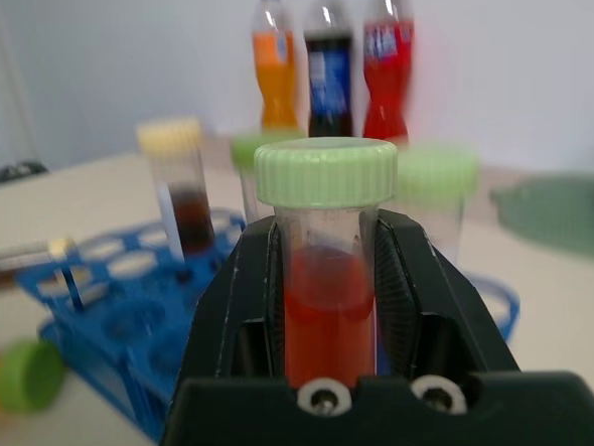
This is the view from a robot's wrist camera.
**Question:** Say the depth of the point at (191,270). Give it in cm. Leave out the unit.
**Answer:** 22.1

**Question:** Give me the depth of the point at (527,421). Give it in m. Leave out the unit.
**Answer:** 0.051

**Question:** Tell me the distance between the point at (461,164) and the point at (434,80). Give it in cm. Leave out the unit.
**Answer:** 45.8

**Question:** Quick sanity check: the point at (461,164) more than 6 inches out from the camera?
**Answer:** no

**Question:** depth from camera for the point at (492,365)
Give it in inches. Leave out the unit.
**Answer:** 2.5

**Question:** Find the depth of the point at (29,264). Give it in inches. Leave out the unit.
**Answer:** 10.8

